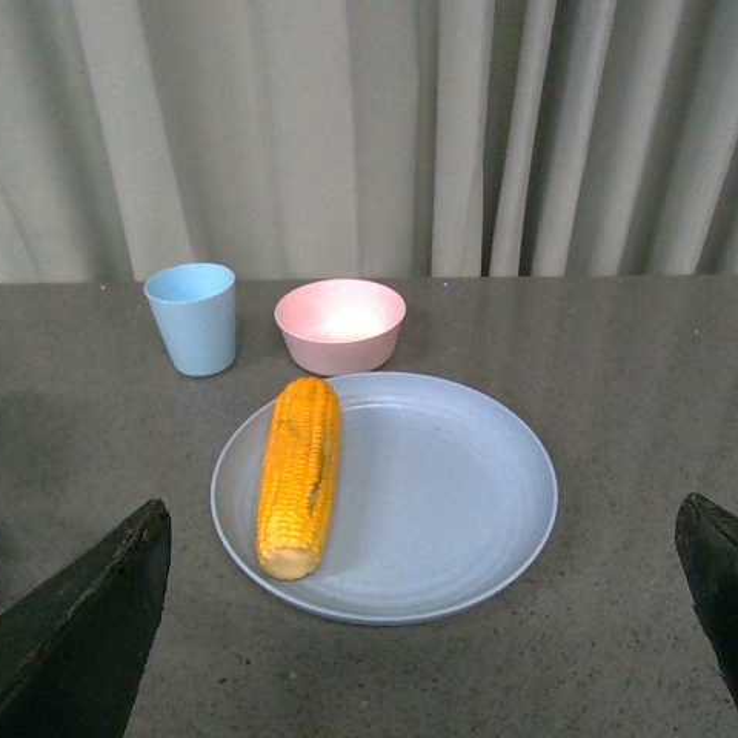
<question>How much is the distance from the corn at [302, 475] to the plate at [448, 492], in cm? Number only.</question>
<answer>10.6</answer>
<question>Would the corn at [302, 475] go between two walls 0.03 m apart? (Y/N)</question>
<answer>N</answer>
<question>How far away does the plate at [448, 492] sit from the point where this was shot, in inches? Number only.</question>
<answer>16.4</answer>
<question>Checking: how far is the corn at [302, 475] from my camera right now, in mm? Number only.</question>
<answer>373</answer>
